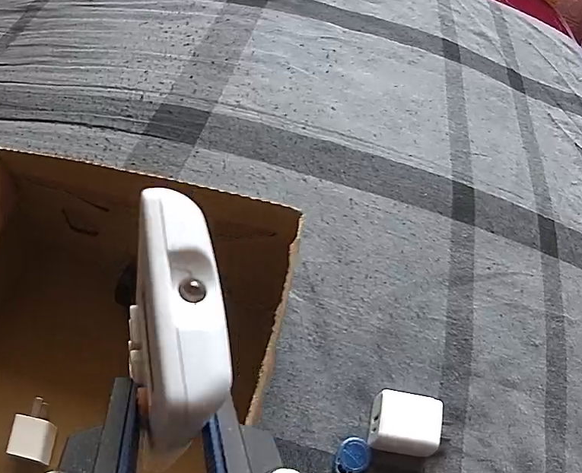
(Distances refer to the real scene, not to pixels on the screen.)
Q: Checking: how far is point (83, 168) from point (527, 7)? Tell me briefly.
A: Point (83, 168) and point (527, 7) sit about 44.1 inches from each other.
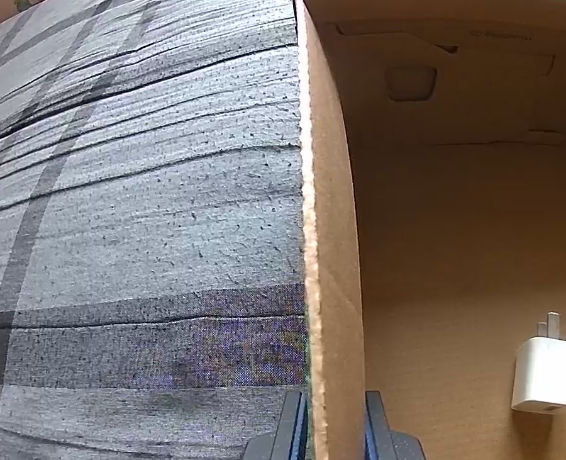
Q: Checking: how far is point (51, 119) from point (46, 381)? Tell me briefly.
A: Point (51, 119) and point (46, 381) sit about 11.9 inches from each other.
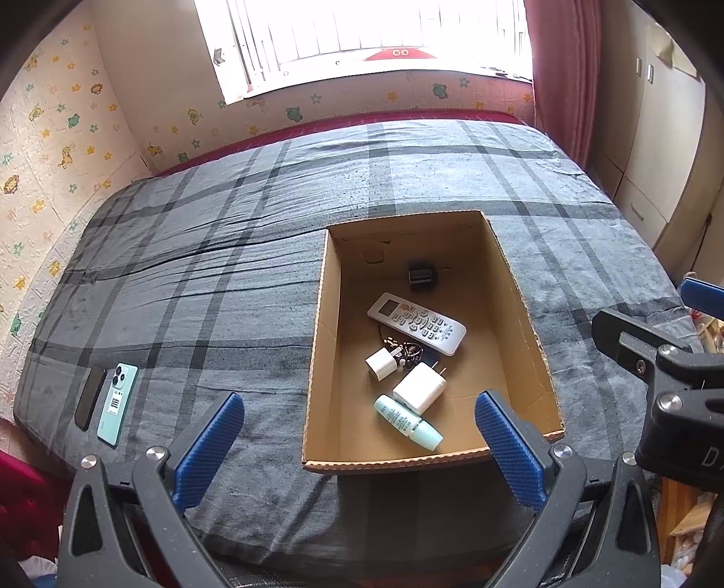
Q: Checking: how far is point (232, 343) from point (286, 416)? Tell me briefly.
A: Point (232, 343) and point (286, 416) sit about 6.2 inches from each other.
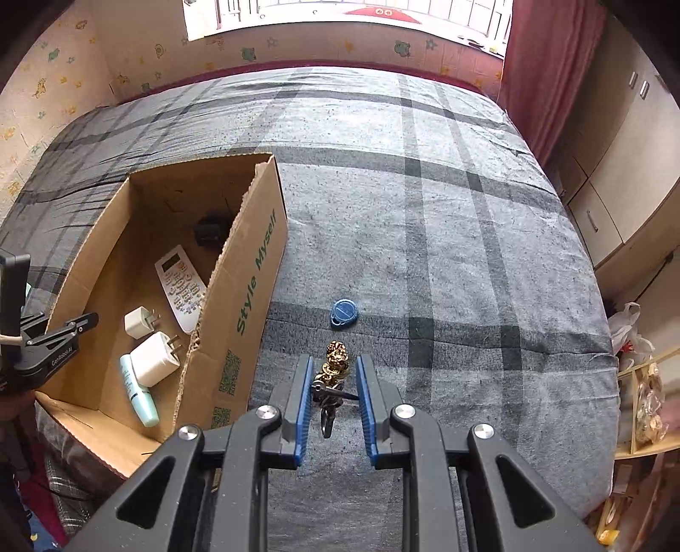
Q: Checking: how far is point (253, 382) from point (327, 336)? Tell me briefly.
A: Point (253, 382) and point (327, 336) sit about 3.5 inches from each other.
